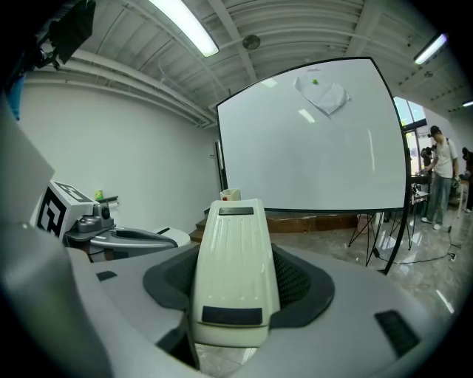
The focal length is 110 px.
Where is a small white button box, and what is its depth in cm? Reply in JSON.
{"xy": [230, 195], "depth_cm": 78.3}
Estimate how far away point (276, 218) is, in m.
1.87
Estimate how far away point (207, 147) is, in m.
3.00
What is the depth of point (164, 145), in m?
1.76
